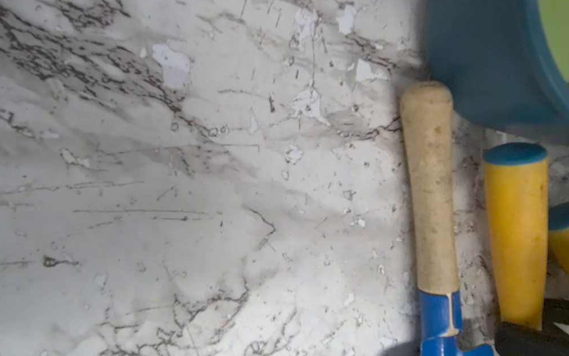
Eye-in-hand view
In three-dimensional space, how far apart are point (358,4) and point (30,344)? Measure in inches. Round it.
7 inches

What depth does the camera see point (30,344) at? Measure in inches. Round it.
5 inches

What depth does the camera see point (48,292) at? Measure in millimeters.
136 millimeters

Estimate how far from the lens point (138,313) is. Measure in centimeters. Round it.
15 centimeters

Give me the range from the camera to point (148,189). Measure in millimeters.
148 millimeters

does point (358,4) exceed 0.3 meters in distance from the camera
no

